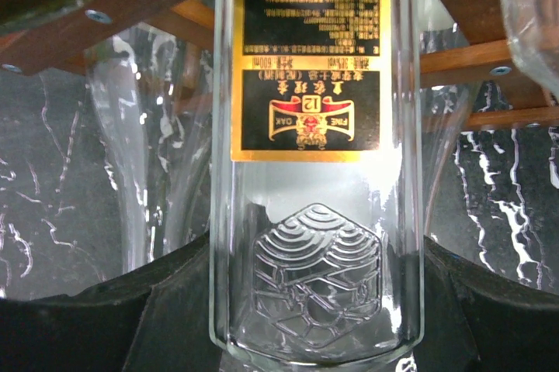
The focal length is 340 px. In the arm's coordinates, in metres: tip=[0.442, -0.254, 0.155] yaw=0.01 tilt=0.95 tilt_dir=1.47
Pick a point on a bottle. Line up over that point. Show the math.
Bottle: pixel (316, 208)
Going straight down, the gripper lands at: (317, 229)
Offset right in the picture ≈ -0.008 m
Offset up in the picture ≈ 0.009 m
Picture right, in the arm's axes = (cos(yaw), sin(yaw)) = (cos(0.01), sin(0.01)) = (1.000, 0.010)
Picture up, in the arm's axes = (-sin(yaw), cos(yaw)) = (-0.010, 1.000)
Move = offset right * picture right + offset up * picture up = -0.008 * (1.000, 0.010) + 0.009 * (-0.010, 1.000) = (-0.008, 0.009) m
Target = tip + move = (0.442, -0.254) + (-0.008, 0.009) = (0.434, -0.245) m
Distance to move = sqrt((-0.008)^2 + 0.009^2) = 0.012 m
Lined up already (within 0.02 m)? 0.012 < 0.02, so yes
